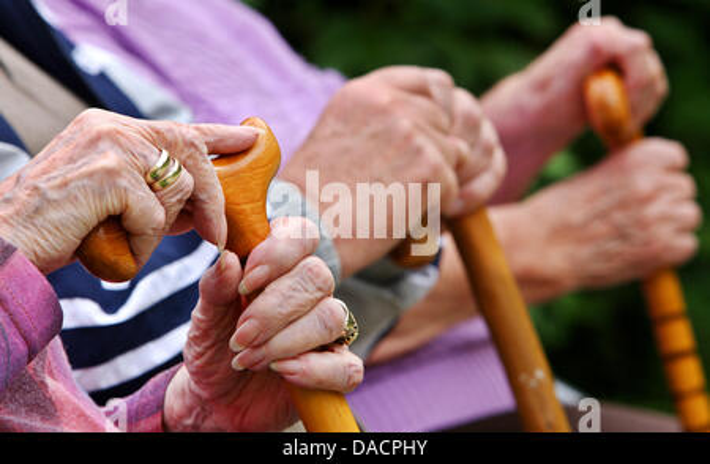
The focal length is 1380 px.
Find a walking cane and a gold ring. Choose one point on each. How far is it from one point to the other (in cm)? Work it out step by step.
Walking cane: at (242, 242), depth ≈ 71.5 cm
Gold ring: at (349, 327), depth ≈ 73.6 cm
Difference across the image ≈ 7.2 cm
Depth difference = 73.6 - 71.5 = 2.1 cm
Total distance = sqrt(difference across the image^2 + depth difference^2) = sqrt(7.2^2 + 2.1^2) = 7.5 cm
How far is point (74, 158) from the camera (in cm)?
66.6
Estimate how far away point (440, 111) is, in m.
0.986
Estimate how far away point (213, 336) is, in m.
0.738
